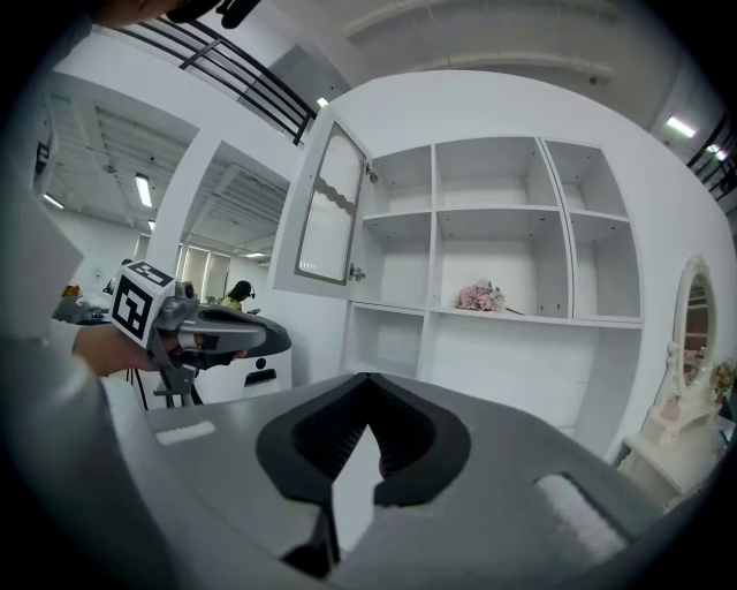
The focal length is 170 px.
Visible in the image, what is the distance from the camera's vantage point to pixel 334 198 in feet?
1.661

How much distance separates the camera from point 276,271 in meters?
0.377

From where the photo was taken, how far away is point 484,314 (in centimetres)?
41.2

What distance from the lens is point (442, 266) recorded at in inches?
26.67

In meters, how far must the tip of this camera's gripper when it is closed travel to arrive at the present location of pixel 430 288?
0.423

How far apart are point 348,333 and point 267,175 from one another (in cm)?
171.3

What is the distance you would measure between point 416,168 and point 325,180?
1.499 ft

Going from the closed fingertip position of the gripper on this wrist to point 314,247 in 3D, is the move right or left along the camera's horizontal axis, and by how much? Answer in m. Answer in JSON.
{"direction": "left", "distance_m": 0.144}

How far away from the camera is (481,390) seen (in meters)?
0.549

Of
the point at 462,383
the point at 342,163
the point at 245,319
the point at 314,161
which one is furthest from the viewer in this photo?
the point at 462,383

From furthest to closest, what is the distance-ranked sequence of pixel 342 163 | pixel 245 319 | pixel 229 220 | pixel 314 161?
1. pixel 229 220
2. pixel 342 163
3. pixel 314 161
4. pixel 245 319

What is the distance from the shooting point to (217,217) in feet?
8.121

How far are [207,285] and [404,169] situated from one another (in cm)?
648.7

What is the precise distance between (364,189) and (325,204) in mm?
236

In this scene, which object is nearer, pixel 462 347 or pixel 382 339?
pixel 462 347

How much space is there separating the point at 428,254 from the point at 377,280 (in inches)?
10.02

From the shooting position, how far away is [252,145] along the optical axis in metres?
1.051

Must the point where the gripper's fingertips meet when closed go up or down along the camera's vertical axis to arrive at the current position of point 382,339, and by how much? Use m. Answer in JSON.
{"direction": "down", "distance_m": 0.166}

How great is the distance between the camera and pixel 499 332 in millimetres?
551

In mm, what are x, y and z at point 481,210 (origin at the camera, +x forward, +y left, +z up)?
(439, -336, 245)

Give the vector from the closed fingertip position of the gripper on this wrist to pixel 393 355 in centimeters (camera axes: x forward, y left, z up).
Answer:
(65.2, -11.6, -23.3)

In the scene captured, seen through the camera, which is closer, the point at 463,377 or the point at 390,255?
the point at 463,377

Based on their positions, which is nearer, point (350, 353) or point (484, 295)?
point (484, 295)

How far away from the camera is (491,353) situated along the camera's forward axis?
1.821 ft

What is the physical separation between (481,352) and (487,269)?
0.318m

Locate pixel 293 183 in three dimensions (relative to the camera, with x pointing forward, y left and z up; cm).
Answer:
(40.0, 20.3, 29.0)

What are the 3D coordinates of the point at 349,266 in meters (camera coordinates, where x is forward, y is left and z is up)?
(0.595, 0.068, 0.088)
